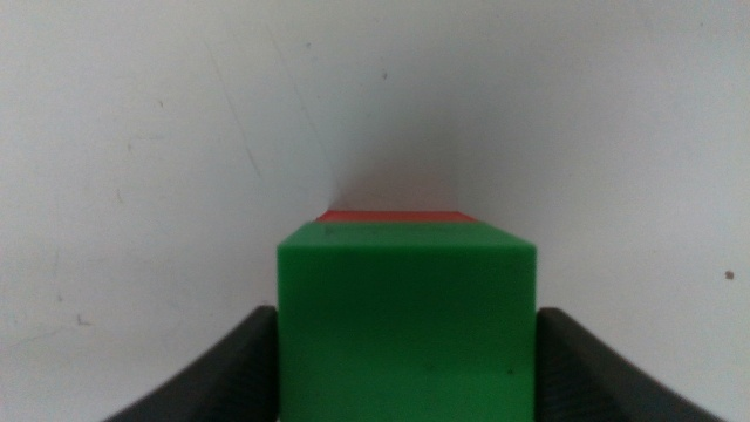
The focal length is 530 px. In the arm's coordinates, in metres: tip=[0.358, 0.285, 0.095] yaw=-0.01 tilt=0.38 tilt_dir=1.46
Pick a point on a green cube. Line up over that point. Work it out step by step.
Green cube: pixel (408, 317)
Spot straight below the gripper: (399, 356)
Error right in the image ~ 0.000 m
Error up in the image ~ 0.011 m
Image right, in the arm's axes = (cos(yaw), sin(yaw)) = (cos(-0.01), sin(-0.01)) = (1.000, -0.010)
Image up, in the arm's axes = (-sin(yaw), cos(yaw)) = (0.010, 1.000)
Move = error right * image right + error up * image up = 0.000 * (1.000, -0.010) + 0.011 * (0.010, 1.000) = (0.000, 0.011) m
Target = tip + move = (0.358, 0.285) + (0.000, 0.011) = (0.358, 0.296) m
Distance to move = sqrt(0.000**2 + 0.011**2) = 0.011 m
Lined up already (within 0.02 m)? 0.011 < 0.02, so yes
